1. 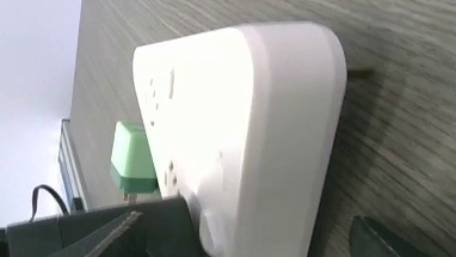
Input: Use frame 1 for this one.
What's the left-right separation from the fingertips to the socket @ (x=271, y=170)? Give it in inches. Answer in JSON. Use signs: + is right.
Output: {"right_in": 0.3}
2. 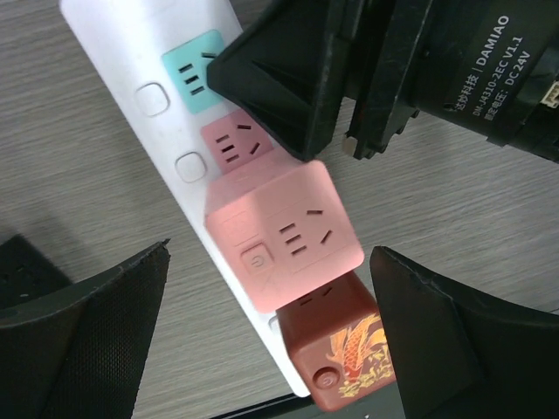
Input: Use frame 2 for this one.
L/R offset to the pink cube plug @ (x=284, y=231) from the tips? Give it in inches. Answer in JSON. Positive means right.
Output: {"right_in": 0.2}
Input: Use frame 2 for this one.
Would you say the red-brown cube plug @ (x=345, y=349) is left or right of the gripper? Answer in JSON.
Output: {"answer": "right"}
